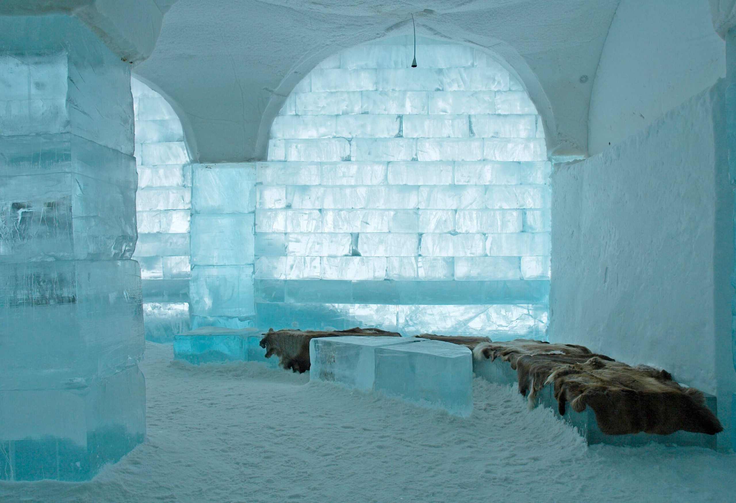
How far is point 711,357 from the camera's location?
240cm

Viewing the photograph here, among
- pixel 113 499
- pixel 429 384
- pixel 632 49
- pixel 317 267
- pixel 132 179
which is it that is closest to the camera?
pixel 113 499

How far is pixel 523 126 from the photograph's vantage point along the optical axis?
5156 mm

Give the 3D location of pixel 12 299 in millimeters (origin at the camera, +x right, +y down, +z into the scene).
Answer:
(-1275, 173, 1854)

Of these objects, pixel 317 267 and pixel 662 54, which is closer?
pixel 662 54

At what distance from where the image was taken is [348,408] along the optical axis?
2891 mm

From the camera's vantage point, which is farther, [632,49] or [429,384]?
[632,49]

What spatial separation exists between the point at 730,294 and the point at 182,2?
390 cm

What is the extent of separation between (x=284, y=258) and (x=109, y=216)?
10.5 feet

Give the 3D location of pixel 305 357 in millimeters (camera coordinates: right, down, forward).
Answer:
(-492, 830, 4043)

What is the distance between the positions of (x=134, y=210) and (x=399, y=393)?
66.2 inches

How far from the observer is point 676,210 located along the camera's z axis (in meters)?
2.76

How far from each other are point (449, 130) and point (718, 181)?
3.02 m

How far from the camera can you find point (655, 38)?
10.7 ft

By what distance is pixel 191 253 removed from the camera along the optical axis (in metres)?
5.22

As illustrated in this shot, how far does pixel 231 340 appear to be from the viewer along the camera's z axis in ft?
14.4

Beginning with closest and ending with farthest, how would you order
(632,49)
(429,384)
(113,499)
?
(113,499), (429,384), (632,49)

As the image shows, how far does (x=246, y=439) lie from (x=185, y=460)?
0.36 m

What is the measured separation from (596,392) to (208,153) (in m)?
4.03

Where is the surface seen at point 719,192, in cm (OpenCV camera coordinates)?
(161, -27, 237)

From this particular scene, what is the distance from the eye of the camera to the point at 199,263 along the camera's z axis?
5.09 m

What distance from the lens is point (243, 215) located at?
5.12m

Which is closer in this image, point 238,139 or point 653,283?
point 653,283
